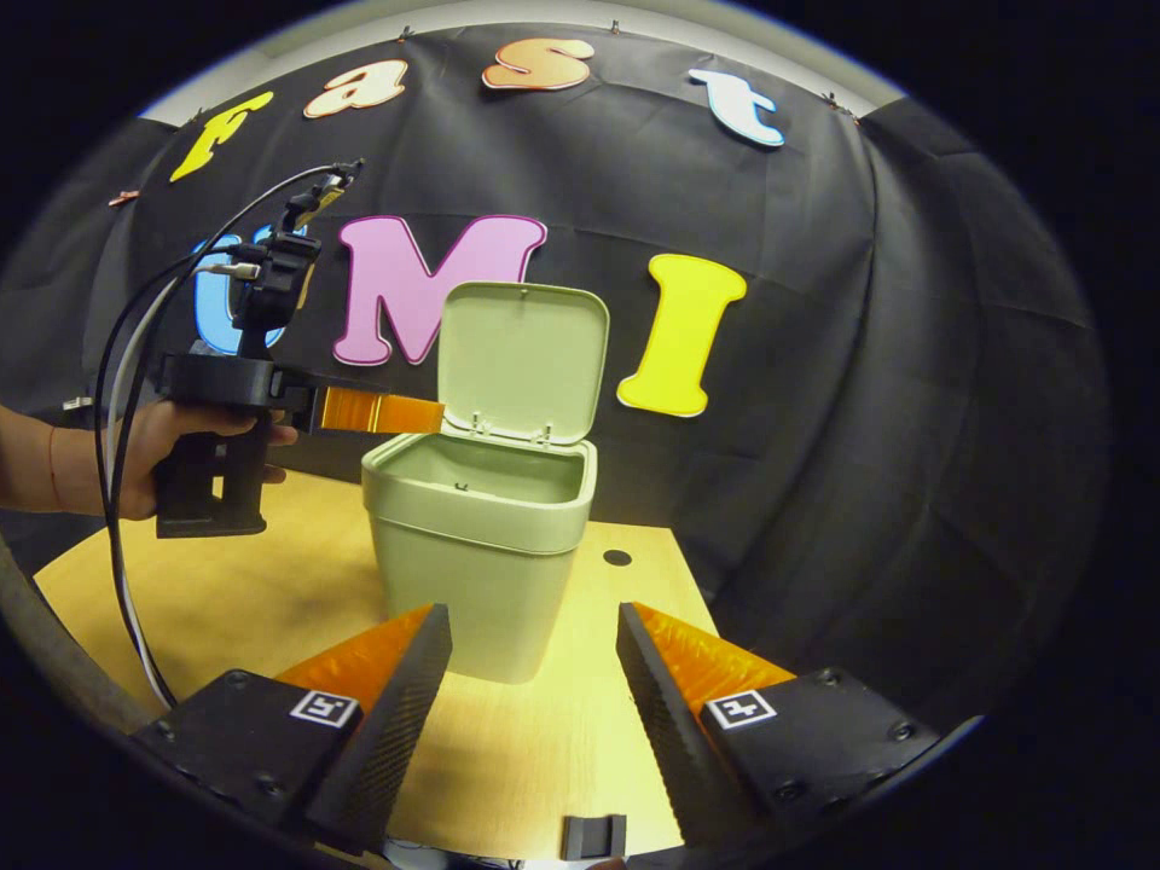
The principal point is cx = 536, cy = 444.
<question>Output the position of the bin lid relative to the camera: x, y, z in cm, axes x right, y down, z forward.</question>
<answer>(-0.9, -14.7, 41.6)</answer>
